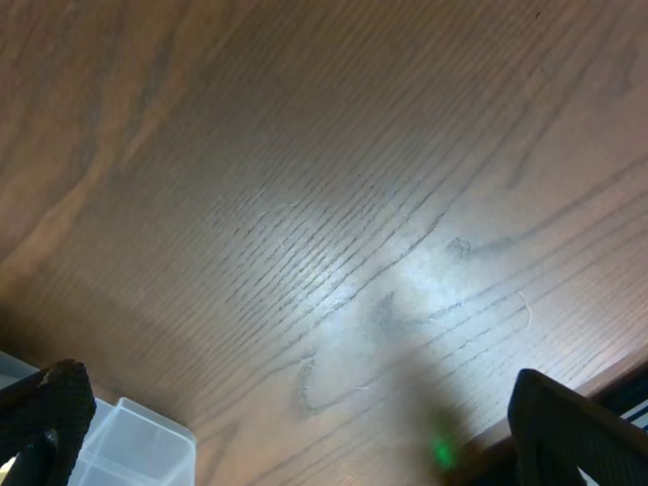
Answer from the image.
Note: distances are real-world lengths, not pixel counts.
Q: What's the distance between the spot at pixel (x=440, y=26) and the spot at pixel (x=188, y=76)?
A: 132 millimetres
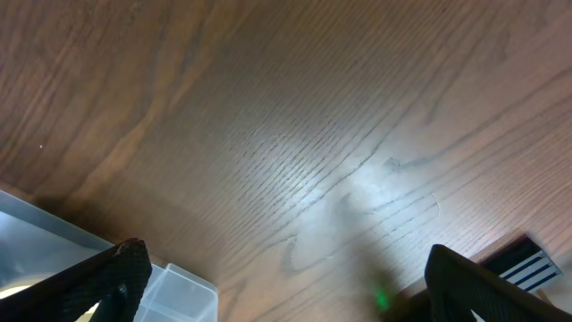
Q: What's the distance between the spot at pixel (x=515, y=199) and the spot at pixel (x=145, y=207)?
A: 384 millimetres
